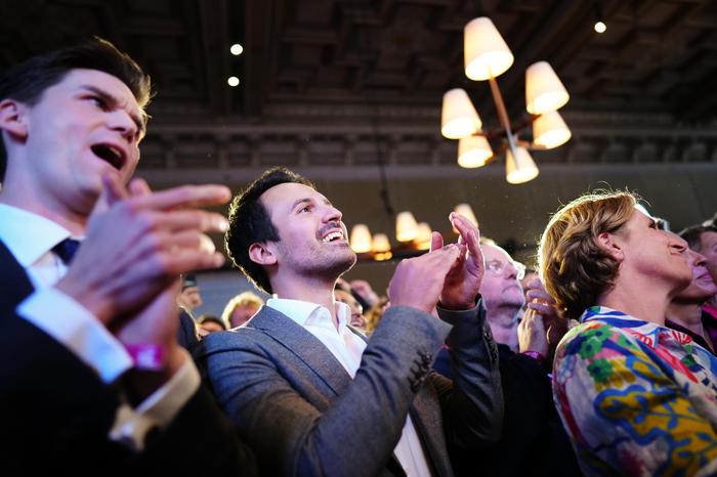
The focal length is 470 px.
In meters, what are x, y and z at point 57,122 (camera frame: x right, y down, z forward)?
(-0.57, -0.22, 0.88)

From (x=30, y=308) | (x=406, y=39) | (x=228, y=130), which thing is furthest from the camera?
(x=228, y=130)

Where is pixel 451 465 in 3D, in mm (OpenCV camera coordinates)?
(244, 596, 1226)

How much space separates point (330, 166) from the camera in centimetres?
653

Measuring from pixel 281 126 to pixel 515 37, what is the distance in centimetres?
297

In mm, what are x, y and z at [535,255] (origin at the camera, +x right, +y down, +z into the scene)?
(890, 85, 2350)

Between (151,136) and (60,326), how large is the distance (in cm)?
591

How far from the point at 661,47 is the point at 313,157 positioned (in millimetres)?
4429

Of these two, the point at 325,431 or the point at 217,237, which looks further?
the point at 217,237

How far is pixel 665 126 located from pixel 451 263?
732 centimetres

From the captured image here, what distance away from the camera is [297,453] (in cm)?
81

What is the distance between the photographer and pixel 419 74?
18.4 ft

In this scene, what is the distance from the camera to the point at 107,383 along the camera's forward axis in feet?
1.82

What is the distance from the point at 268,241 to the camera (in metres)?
1.51

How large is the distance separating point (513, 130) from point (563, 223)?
1951mm

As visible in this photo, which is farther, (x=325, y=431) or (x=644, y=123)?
(x=644, y=123)

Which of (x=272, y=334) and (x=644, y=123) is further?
(x=644, y=123)

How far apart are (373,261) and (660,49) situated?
4263 millimetres

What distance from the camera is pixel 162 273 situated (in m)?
0.56

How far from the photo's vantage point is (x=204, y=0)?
3.81 m

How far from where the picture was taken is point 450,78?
5793 millimetres

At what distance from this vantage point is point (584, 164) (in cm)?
652

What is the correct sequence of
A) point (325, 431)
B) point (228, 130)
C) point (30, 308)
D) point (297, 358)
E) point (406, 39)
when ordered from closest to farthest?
point (30, 308), point (325, 431), point (297, 358), point (406, 39), point (228, 130)
